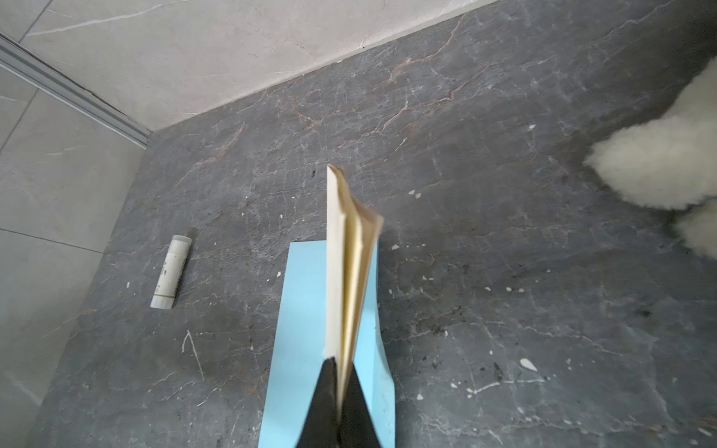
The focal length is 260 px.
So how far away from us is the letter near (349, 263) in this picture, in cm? 9.3 centimeters
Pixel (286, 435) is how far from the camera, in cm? 23.0 centimeters
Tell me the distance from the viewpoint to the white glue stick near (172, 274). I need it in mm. 349 millimeters
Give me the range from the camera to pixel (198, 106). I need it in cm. 51.6 centimeters
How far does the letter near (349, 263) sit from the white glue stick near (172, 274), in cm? 36.8 centimeters
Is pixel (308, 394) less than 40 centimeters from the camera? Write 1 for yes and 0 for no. 1
